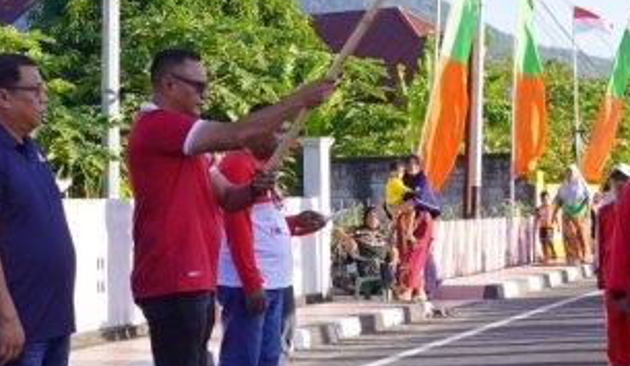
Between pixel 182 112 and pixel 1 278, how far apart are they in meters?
1.11

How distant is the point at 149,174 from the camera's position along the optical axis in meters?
6.57

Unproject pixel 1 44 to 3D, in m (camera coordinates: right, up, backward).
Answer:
(-3.80, 1.69, -20.13)

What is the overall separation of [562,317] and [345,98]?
18.6 m

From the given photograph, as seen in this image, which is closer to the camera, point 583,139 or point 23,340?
point 23,340

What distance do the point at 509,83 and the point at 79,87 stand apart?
635 inches

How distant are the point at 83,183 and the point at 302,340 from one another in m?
6.11

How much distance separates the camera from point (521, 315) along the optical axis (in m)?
19.0

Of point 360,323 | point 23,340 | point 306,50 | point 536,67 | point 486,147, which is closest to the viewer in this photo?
point 23,340

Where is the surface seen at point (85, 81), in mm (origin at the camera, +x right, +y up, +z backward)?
(-4699, 2093, -34011)

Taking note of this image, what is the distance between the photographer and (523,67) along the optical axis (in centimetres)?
2740

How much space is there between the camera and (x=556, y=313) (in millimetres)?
19174

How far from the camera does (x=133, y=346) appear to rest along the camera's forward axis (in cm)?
1461

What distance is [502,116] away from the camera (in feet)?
143

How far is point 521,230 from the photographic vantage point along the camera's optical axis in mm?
33425

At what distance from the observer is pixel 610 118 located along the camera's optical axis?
98.6 ft

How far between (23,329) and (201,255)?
0.93m

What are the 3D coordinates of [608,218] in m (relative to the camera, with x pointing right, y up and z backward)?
(2.39, -0.29, -13.20)

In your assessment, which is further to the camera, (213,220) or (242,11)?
(242,11)

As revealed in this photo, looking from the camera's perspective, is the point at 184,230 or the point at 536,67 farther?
the point at 536,67

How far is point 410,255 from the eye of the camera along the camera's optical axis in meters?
20.1

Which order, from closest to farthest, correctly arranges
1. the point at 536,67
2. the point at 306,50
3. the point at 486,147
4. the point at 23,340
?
1. the point at 23,340
2. the point at 536,67
3. the point at 306,50
4. the point at 486,147

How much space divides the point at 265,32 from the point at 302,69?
9.88 ft
